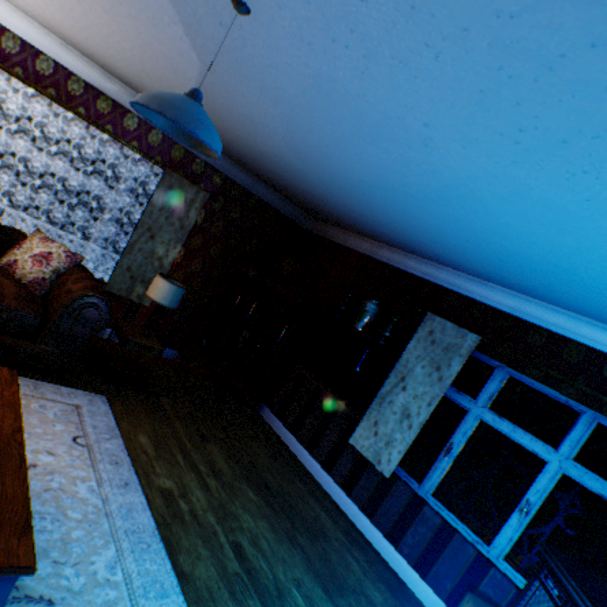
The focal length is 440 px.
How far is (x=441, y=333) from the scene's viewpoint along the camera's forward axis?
207 inches

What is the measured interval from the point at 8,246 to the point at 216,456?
332cm

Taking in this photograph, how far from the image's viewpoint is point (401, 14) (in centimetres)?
161

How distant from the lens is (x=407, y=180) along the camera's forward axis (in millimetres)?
3264

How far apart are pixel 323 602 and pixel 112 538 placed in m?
1.85

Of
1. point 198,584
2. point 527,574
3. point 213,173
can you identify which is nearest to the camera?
point 198,584

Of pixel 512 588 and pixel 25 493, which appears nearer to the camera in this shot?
pixel 25 493

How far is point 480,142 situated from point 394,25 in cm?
76

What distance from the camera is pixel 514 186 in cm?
246

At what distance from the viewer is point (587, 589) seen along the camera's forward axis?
2.87 meters

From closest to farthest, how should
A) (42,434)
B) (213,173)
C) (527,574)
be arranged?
(42,434) → (213,173) → (527,574)

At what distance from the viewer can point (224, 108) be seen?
394cm

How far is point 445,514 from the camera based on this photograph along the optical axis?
4.70 meters

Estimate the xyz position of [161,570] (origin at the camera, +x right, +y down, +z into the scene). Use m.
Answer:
(-0.97, 1.82, 2.83)

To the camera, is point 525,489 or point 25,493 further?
point 525,489

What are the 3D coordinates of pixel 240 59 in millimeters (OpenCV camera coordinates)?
(-400, -1495, 2706)

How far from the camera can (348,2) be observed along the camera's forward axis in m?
1.69

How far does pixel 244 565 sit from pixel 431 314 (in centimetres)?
345

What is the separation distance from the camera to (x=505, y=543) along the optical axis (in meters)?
4.27

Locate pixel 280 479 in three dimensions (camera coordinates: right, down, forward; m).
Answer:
(-0.30, 2.13, 5.19)

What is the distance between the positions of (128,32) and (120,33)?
7.8 inches

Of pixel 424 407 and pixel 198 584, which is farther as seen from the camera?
pixel 424 407

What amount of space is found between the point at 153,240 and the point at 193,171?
114 cm
